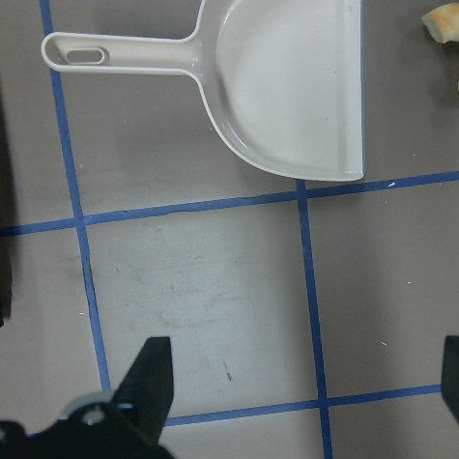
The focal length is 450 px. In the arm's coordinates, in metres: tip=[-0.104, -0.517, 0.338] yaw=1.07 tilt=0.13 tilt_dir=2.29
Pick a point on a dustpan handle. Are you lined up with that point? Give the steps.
Dustpan handle: at (69, 52)
Where the gripper would land: (280, 239)
Gap right in the picture ≈ -0.178 m
Gap up in the picture ≈ 0.171 m
Picture right, in the arm's axes = (cos(yaw), sin(yaw)) = (cos(1.07), sin(1.07)) = (0.480, 0.877)
Picture up, in the arm's axes = (-sin(yaw), cos(yaw)) = (-0.877, 0.480)
Move = gap right × picture right + gap up × picture up = -0.178 × (0.480, 0.877) + 0.171 × (-0.877, 0.480) = (-0.235, -0.074) m
Target = tip + move = (-0.104, -0.517) + (-0.235, -0.074) = (-0.339, -0.591) m
Distance to move = √((-0.235)² + (-0.074)²) = 0.246 m
Lined up (within 0.02 m)? 0.246 ≥ 0.02, so no
